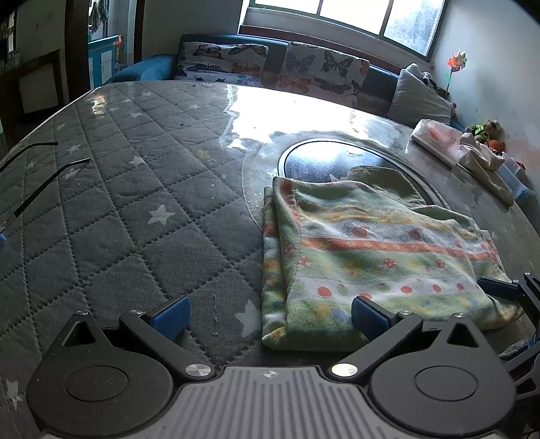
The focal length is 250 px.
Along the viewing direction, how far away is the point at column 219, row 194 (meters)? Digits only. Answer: 0.232
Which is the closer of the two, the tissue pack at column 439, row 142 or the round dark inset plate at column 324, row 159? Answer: round dark inset plate
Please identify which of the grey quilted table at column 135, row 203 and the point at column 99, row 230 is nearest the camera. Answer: point at column 99, row 230
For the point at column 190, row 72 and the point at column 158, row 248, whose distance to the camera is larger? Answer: point at column 190, row 72
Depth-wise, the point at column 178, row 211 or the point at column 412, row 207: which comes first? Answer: point at column 178, row 211
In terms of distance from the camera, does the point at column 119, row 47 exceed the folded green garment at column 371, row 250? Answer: Yes.
